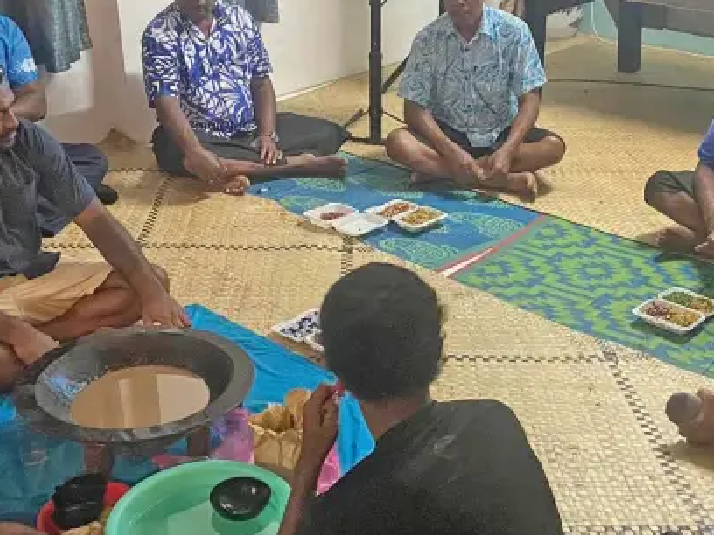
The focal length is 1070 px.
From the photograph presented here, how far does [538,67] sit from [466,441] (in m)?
2.92

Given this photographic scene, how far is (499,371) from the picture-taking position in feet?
8.89

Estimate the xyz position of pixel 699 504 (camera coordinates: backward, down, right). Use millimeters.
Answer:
(-2170, 494, 709)

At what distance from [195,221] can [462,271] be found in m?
1.00

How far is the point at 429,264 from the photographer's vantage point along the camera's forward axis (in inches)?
131

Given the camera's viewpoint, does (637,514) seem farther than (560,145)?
No

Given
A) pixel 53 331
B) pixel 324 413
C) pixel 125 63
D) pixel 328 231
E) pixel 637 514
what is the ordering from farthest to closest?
pixel 125 63, pixel 328 231, pixel 53 331, pixel 637 514, pixel 324 413

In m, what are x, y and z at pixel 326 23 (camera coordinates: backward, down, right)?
(-5.29, -1.20, -0.15)

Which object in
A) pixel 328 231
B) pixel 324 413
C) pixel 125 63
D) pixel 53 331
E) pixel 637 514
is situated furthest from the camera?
pixel 125 63

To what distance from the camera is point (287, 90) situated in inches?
206

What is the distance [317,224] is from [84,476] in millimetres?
1683

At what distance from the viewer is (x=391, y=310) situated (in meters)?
1.41

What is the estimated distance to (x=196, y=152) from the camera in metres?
3.96

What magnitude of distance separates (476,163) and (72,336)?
1760 millimetres

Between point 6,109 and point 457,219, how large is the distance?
1718 mm

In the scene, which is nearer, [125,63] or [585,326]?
[585,326]

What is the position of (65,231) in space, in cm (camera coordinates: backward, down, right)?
(-365, -12, -96)

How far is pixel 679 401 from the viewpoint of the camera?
2327 millimetres

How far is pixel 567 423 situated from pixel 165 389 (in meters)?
0.92

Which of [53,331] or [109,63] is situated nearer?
[53,331]

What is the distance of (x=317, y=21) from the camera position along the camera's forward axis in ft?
17.2

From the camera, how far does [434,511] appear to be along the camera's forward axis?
1242mm

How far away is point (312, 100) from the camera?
5160mm
